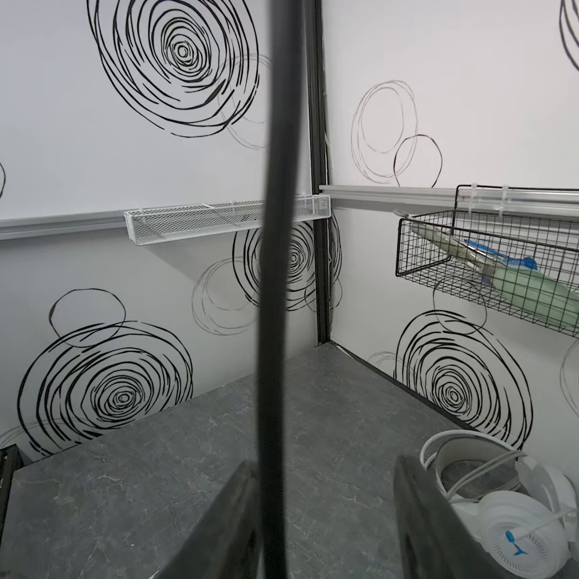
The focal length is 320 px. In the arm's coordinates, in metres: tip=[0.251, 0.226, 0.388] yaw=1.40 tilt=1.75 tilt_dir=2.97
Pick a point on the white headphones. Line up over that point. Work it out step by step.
White headphones: pixel (529, 531)
Where the gripper would land: (323, 472)
Error right in the picture ≈ 0.235 m
Error up in the picture ≈ 0.203 m (measured parallel to the ground, though from here the point appears below the landing spot)
Picture right, in the arm's axes = (cos(yaw), sin(yaw)) = (cos(1.40), sin(1.40)) = (0.170, 0.985)
Picture up, in the arm's axes = (-sin(yaw), cos(yaw)) = (-0.985, 0.170)
Move = error right × picture right + error up × picture up = 0.235 × (0.170, 0.985) + 0.203 × (-0.985, 0.170) = (-0.160, 0.266) m
Target = tip + move = (0.251, 0.226) + (-0.160, 0.266) = (0.091, 0.492) m
Length of the move = √((-0.160)² + 0.266²) = 0.310 m
Lined up before moving (within 0.02 m)? 0.310 ≥ 0.02, so no
